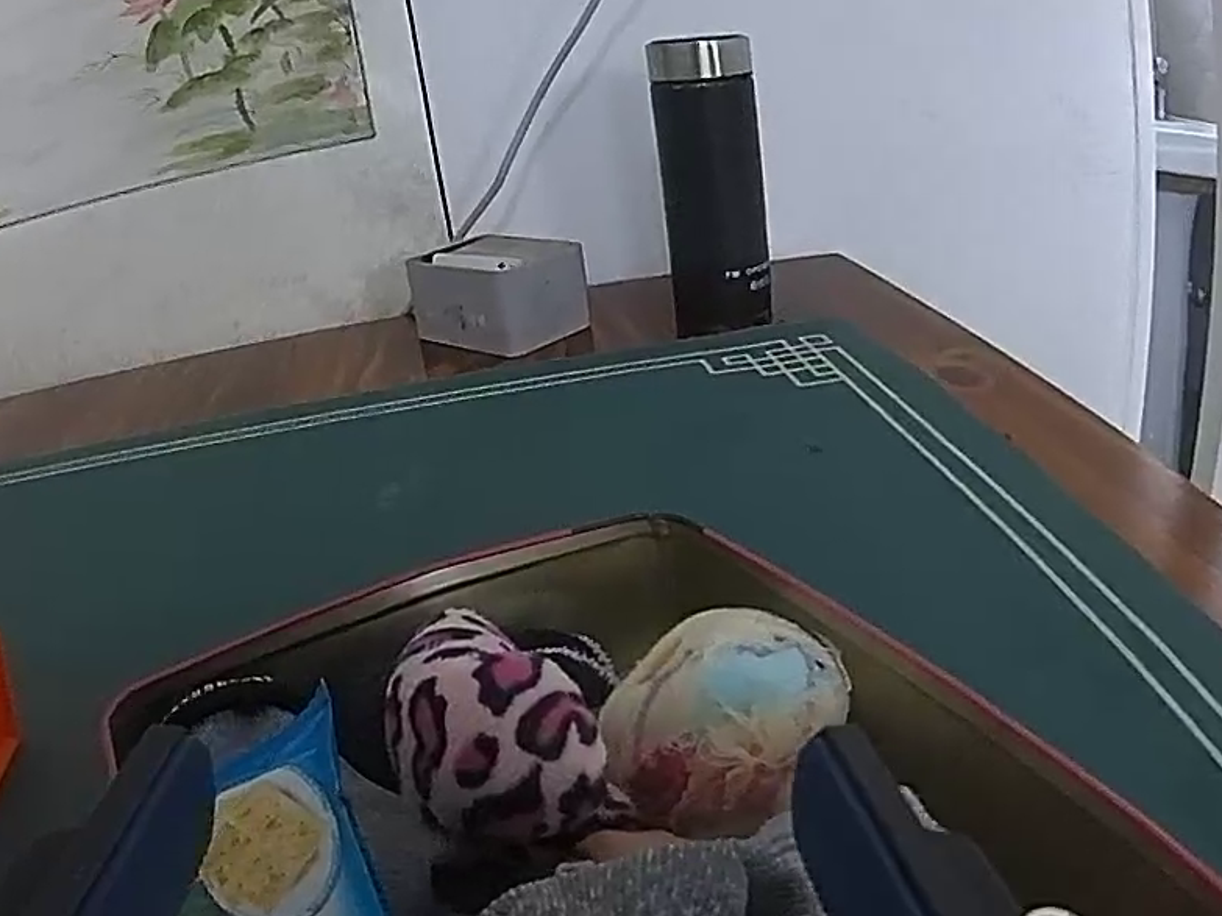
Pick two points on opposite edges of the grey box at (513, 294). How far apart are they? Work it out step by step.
Physical size: about 12.3 cm
Endpoints: (412, 305), (586, 287)
Size in pixels = sqrt((586 - 412)^2 + (305 - 287)^2) = 175 px
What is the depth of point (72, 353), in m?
0.758
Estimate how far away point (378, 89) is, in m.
0.687
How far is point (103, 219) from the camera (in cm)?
71.5
